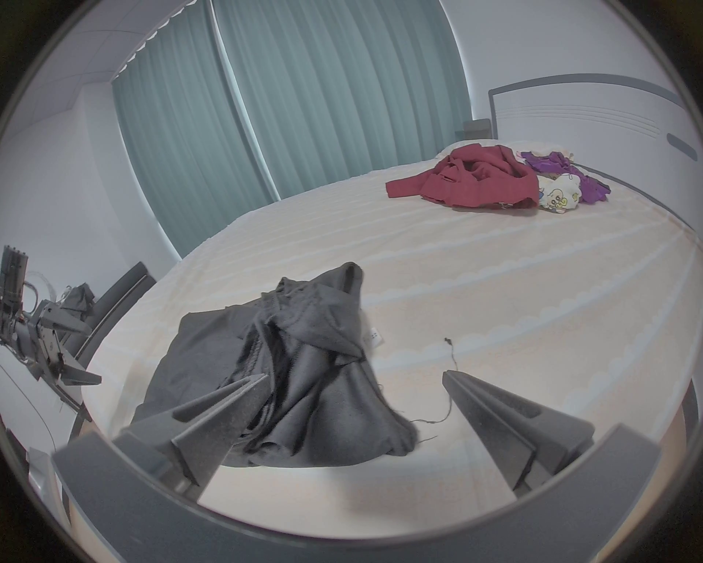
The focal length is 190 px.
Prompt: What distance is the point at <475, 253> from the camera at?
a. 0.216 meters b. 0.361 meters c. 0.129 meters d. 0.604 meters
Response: a. 0.216 meters

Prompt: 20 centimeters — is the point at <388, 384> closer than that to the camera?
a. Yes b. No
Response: a. Yes

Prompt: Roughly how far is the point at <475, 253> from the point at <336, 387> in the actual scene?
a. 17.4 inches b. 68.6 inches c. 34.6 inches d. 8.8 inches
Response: d. 8.8 inches

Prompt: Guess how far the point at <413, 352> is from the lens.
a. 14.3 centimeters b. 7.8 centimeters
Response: a. 14.3 centimeters

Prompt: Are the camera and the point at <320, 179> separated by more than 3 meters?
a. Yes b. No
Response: b. No

